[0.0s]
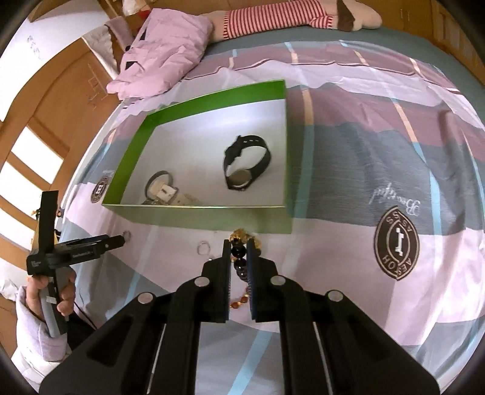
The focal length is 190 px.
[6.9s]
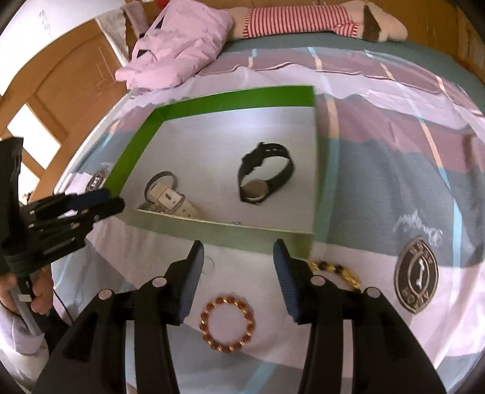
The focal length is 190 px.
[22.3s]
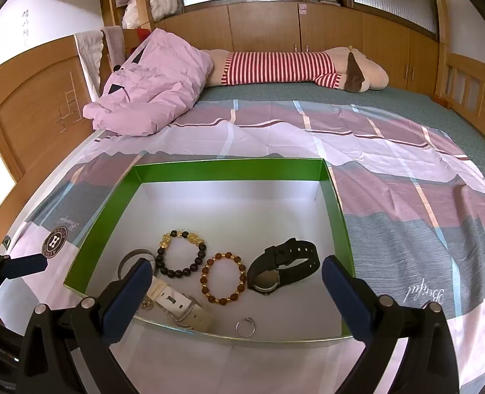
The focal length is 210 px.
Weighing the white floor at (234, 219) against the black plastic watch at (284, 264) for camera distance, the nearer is the black plastic watch.
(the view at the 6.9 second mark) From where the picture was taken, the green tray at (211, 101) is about 27.3 cm away.
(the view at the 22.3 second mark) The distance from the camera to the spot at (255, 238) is 25.0 cm.
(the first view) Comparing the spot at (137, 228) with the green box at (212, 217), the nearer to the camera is the green box at (212, 217).
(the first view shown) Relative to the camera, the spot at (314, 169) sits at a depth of 22.8 cm.
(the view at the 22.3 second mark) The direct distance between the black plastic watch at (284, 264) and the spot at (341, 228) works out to 6.2 cm.
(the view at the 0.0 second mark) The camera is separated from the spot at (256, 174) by 24.2 cm.
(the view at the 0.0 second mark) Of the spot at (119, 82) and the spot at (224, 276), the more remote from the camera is the spot at (119, 82).
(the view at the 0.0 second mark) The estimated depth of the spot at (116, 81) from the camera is 49.2 cm.
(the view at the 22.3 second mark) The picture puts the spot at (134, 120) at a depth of 49.0 cm.
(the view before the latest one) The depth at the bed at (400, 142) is 20.5 cm.
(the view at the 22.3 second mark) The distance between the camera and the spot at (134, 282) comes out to 7.8 cm.
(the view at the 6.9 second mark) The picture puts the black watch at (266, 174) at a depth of 24.6 cm.
